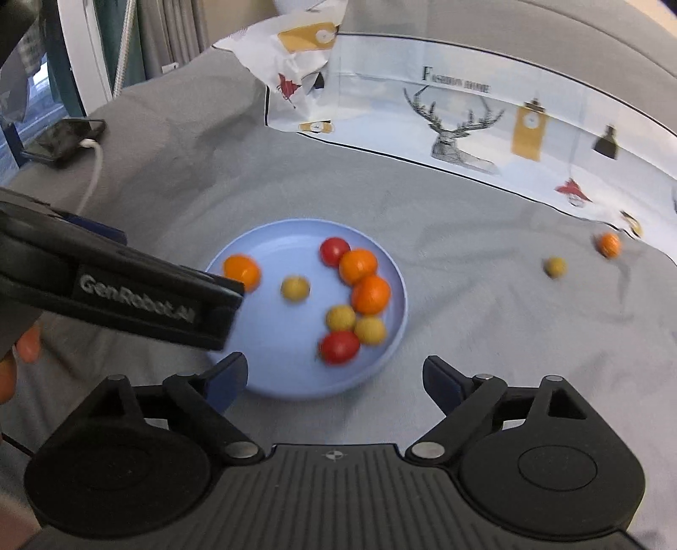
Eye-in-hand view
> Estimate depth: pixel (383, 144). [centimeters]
Looks like 49.8 cm.
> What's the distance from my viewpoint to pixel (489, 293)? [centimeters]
I'd say 31.5 cm.
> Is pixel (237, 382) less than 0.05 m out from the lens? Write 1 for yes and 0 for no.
0
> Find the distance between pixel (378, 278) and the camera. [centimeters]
28.8 cm or so.
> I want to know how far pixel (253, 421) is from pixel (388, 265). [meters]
The distance is about 0.192 m.
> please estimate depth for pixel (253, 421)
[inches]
About 9.3 in from the camera.
